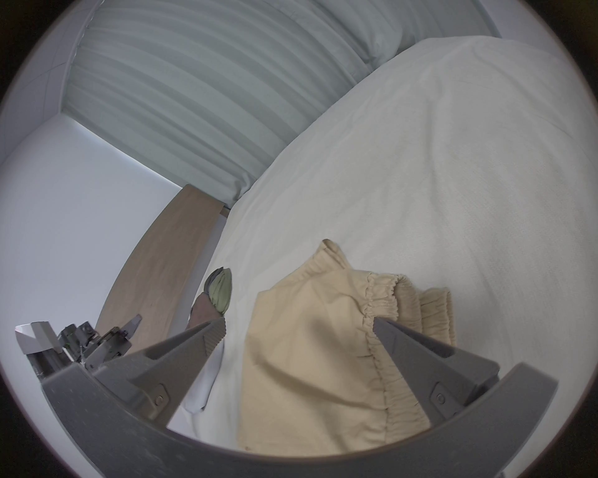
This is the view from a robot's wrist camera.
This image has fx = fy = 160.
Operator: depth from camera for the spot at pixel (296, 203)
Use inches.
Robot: 16.0
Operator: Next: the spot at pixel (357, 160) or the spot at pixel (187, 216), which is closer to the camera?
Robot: spot at pixel (357, 160)
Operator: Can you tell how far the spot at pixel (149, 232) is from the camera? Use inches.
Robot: 32.8
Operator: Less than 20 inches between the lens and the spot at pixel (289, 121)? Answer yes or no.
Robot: no
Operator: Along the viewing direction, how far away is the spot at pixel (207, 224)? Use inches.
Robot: 46.3
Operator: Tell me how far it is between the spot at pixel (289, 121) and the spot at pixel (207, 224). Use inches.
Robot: 37.9
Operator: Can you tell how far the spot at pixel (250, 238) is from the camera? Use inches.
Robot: 21.8
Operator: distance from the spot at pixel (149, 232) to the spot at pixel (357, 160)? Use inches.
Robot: 48.3
